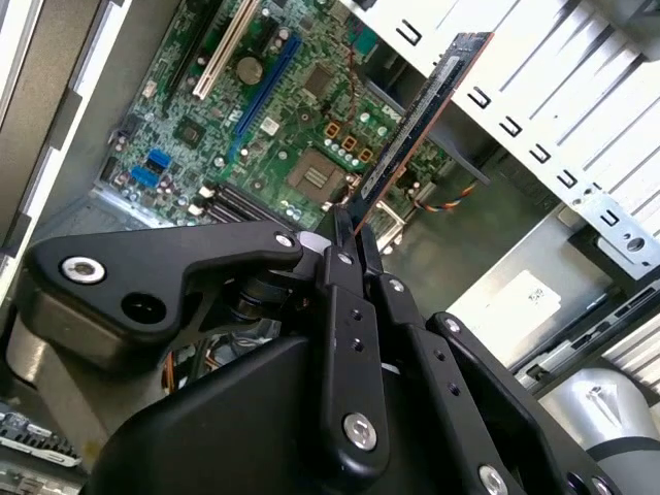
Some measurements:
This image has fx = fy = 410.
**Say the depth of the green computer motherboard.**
34.6 centimeters.

